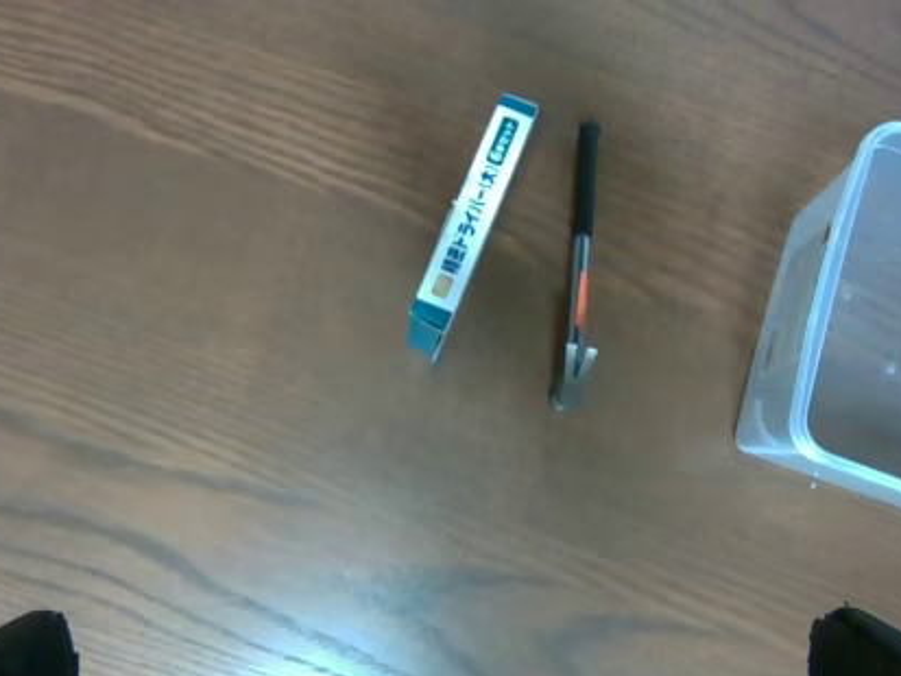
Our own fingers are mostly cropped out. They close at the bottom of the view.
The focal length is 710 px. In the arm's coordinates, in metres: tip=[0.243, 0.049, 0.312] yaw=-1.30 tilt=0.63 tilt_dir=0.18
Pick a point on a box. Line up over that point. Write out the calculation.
Box: at (470, 219)
Where the gripper would land: (424, 545)
Error right in the image ≈ 0.021 m
Error up in the image ≈ 0.169 m
Image right, in the arm's axes = (cos(yaw), sin(yaw)) = (cos(-1.30), sin(-1.30)) = (0.267, -0.964)
Image up, in the arm's axes = (-sin(yaw), cos(yaw)) = (0.964, 0.267)
Move = error right × image right + error up × image up = 0.021 × (0.267, -0.964) + 0.169 × (0.964, 0.267) = (0.169, 0.025) m
Goal = tip + move = (0.243, 0.049) + (0.169, 0.025) = (0.412, 0.074) m
Distance to move = √(0.169² + 0.025²) = 0.171 m
Lined up before moving (within 0.02 m)? 0.171 ≥ 0.02, so no
